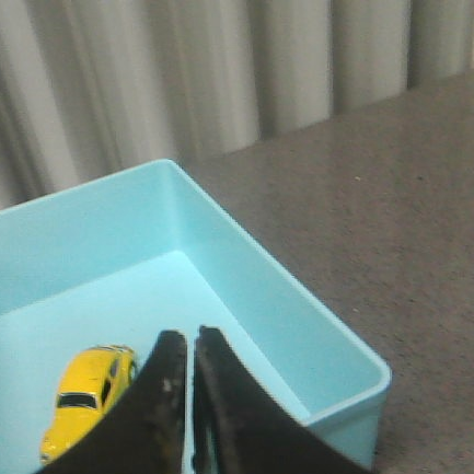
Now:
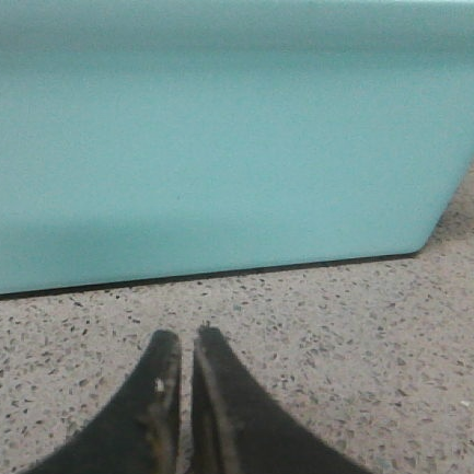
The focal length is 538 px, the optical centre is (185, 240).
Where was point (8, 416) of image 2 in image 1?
out of view
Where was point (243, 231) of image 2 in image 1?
out of view
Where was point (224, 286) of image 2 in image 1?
out of view
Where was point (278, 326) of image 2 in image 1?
out of view
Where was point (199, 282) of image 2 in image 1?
out of view
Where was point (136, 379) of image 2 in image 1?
on the gripper
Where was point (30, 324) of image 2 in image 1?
out of view
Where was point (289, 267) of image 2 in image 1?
out of view
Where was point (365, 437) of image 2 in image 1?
out of view
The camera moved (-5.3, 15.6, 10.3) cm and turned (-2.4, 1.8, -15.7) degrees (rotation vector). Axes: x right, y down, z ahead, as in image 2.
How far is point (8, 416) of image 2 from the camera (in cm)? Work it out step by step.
Match in image 1: out of view, so can't triangulate
Depth by eye ≈ 15.2 cm
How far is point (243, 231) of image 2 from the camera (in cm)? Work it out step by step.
Match in image 1: out of view, so can't triangulate
Depth by eye ≈ 19.2 cm
